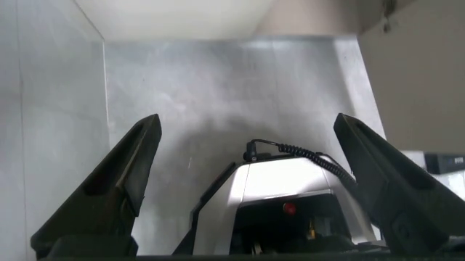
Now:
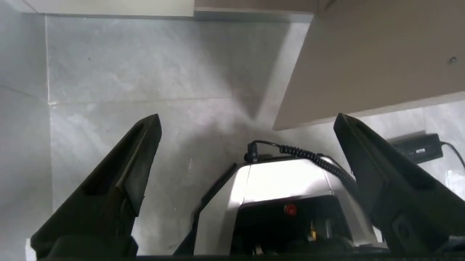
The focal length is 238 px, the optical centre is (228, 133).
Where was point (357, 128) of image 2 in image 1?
on the gripper
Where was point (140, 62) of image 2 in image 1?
[192, 83]
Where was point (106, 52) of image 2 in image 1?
[160, 73]
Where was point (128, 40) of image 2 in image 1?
[181, 62]
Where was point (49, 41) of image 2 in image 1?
[106, 64]
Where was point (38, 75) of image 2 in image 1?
[100, 98]
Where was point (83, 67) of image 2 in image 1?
[138, 89]
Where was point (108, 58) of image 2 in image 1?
[162, 79]
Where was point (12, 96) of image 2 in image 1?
[86, 124]
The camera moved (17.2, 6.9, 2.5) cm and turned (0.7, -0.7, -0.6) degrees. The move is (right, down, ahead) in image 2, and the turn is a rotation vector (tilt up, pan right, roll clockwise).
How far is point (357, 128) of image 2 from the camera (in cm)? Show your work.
Same point in image 1: it moves with the camera, so can't triangulate
Estimated depth ≈ 15.7 cm
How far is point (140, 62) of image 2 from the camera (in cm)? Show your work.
Same point in image 1: (192, 83)
Lens distortion: small
With the camera's turn undone = (192, 83) rotated by (-0.7, 0.7, 0.6) degrees = (196, 86)
Parallax in x = 196 - 140 = 56 px
Pixels from centre = 196 - 228 = -32 px
Depth = (focal length × move right - pixels from centre × move ahead) / parallax = (238 × 17.2 - (-32) × 2.5) / 56 = (4093.6 - (-80)) / 56 = 4173.6 / 56 = 74.5 cm
